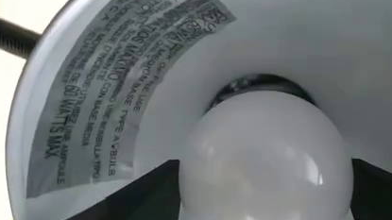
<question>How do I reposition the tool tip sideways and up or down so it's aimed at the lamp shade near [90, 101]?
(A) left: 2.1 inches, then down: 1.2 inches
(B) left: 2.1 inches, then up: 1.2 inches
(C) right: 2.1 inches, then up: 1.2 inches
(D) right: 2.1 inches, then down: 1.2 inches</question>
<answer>B</answer>
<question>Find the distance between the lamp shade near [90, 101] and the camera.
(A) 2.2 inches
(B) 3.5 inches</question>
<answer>B</answer>
